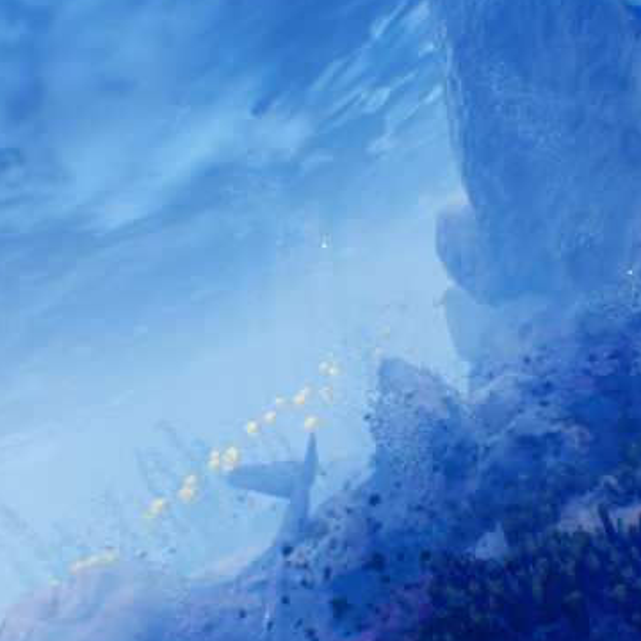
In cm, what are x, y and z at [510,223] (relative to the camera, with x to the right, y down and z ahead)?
(518, -256, 1524)

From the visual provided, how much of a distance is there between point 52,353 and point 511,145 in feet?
76.1

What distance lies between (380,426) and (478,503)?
5.40 m

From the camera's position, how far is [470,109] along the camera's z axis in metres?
13.9

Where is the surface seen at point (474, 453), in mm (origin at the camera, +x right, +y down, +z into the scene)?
(3280, 2824, 11445)

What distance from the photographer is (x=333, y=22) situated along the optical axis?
1480 cm

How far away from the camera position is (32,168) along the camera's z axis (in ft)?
47.9

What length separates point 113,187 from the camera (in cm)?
1715

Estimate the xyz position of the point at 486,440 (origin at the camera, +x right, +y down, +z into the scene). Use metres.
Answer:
(3.52, 2.54, 11.35)

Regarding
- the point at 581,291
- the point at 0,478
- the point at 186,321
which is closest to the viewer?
the point at 581,291

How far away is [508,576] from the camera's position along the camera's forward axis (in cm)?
747

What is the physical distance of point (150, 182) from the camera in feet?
58.7

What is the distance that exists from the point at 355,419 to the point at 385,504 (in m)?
31.8

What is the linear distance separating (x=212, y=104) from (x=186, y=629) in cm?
1269

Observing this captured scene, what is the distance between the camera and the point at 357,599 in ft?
45.8

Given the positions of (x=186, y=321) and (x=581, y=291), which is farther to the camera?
(x=186, y=321)

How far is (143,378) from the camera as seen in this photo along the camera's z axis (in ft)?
156

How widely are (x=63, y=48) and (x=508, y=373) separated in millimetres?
12049

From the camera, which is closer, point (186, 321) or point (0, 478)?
point (186, 321)

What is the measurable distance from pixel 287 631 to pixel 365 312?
123 feet

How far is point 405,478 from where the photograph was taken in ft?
49.6

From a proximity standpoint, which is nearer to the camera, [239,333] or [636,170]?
[636,170]

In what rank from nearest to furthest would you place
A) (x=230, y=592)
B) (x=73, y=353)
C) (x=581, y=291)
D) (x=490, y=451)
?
(x=490, y=451) → (x=581, y=291) → (x=230, y=592) → (x=73, y=353)
